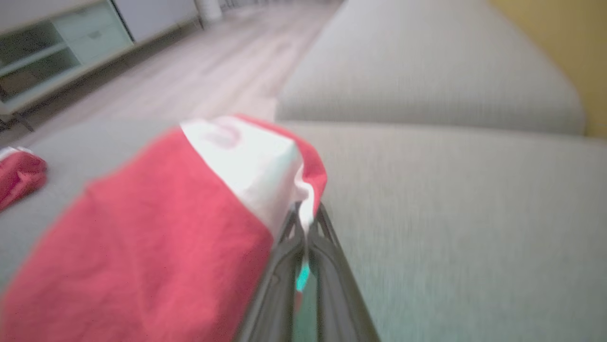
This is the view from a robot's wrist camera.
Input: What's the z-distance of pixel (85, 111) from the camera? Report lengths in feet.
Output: 4.7 ft
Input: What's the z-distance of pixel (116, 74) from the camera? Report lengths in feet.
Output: 6.0 ft
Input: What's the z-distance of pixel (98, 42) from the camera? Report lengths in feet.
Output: 5.2 ft
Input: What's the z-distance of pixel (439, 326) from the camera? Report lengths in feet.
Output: 0.4 ft
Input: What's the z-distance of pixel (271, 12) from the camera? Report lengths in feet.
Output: 8.8 ft
